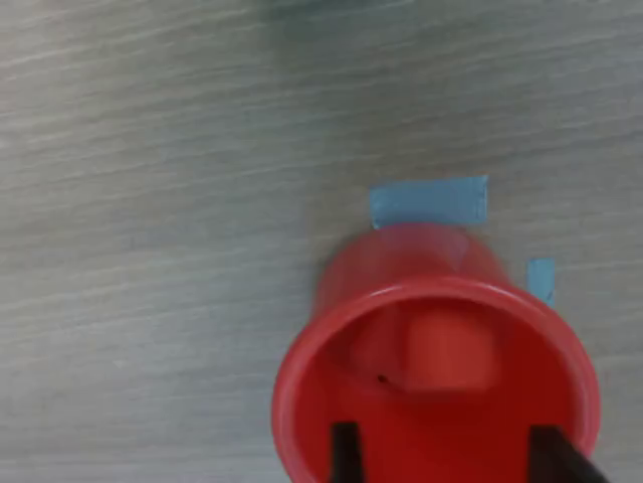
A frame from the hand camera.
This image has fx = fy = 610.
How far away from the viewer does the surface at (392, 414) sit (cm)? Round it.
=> 24 cm
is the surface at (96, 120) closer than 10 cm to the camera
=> Nope
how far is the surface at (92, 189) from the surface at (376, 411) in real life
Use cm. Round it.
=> 14 cm
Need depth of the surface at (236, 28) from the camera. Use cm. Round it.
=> 21 cm
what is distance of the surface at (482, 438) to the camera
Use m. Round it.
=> 0.22 m
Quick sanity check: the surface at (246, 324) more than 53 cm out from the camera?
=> Nope
